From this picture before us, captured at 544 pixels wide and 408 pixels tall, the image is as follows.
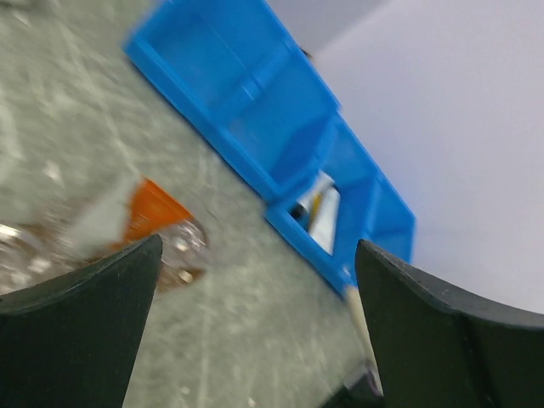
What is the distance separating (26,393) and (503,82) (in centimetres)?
76.9

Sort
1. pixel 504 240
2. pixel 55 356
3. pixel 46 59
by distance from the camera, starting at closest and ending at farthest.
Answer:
1. pixel 55 356
2. pixel 46 59
3. pixel 504 240

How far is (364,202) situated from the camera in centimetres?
62.7

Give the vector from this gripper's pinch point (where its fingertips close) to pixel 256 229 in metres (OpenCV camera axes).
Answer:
(-0.018, 0.022, 0.402)

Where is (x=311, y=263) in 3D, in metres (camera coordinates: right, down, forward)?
(0.072, 0.101, 0.591)

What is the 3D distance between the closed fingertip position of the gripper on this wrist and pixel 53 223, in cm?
29.9

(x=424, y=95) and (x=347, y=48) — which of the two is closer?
(x=424, y=95)

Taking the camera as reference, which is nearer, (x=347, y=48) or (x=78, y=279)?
(x=78, y=279)

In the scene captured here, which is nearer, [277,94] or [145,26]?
[145,26]

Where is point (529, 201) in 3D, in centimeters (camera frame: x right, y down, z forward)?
(47.4, -0.9, 60.4)

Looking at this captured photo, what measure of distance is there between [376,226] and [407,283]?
0.71m

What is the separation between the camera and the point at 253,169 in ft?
1.69

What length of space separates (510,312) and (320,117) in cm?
59.8

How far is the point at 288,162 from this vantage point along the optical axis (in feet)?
1.89

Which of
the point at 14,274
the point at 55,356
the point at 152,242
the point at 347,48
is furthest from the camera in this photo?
the point at 347,48

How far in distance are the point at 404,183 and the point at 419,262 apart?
182 mm

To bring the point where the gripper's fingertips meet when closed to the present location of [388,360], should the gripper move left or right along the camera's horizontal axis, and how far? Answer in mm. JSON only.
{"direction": "right", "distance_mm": 44}

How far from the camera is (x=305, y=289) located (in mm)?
593

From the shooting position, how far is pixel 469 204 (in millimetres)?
668

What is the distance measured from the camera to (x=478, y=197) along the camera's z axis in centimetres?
65.7

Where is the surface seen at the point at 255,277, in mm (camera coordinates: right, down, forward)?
(-24, 112, 522)

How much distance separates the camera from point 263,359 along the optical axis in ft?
1.60

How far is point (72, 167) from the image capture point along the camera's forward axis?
0.38 metres

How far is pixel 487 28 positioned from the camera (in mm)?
612

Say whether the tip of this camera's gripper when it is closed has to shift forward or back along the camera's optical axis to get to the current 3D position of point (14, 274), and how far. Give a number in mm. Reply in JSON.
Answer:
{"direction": "forward", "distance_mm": 132}

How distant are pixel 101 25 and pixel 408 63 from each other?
593 millimetres

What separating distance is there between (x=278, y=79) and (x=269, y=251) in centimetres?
32.5
